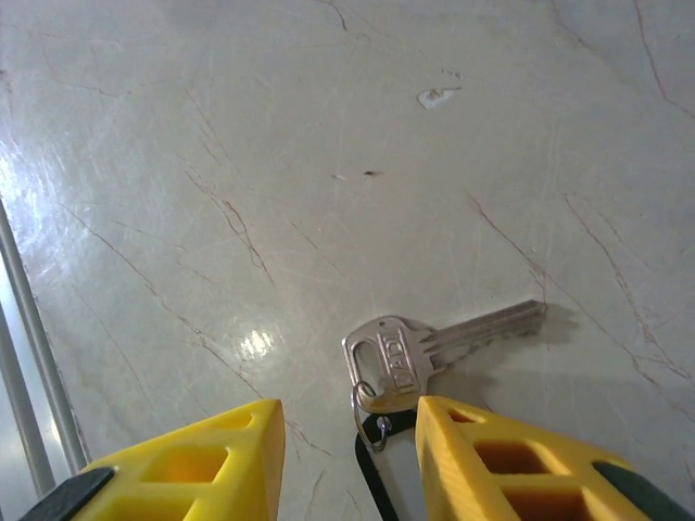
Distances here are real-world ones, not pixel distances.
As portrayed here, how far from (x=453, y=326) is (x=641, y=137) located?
0.064m

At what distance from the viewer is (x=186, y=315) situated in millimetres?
141

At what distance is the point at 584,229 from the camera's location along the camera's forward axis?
0.341 feet

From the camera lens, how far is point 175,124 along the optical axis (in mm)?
150

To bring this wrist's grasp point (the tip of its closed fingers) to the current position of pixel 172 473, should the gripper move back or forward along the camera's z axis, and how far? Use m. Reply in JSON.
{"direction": "back", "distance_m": 0.021}

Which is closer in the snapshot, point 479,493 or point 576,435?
point 479,493

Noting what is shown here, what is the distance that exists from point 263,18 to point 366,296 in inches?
3.92

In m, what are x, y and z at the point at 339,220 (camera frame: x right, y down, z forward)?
(-0.001, -0.012, 0.126)

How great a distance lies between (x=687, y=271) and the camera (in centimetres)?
9.6

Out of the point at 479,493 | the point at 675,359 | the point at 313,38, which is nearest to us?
the point at 479,493

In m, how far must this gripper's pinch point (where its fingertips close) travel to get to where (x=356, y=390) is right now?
0.026

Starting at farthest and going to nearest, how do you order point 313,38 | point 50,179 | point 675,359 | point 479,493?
point 50,179
point 313,38
point 675,359
point 479,493

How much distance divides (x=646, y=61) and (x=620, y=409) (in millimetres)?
84

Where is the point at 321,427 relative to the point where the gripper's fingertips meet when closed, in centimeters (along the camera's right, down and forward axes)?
(-0.7, 1.2, 2.9)

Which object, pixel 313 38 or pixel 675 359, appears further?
pixel 313 38

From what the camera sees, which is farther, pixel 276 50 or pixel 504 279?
pixel 276 50

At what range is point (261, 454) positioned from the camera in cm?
7.4

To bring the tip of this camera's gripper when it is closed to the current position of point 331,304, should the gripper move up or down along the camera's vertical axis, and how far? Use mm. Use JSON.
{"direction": "up", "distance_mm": 23}

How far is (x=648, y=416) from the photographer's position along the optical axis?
0.315 feet

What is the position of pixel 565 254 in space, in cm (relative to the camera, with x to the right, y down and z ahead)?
(5.5, -0.2, 10.5)

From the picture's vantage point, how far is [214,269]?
0.455 feet

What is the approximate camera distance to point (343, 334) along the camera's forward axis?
12.2 centimetres

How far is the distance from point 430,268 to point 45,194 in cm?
15.5

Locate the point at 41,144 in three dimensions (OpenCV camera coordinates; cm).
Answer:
(-12.3, -4.8, 17.3)

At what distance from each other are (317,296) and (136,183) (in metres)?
0.082

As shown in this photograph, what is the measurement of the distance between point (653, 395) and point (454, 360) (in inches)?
1.74

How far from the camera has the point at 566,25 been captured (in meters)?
0.110
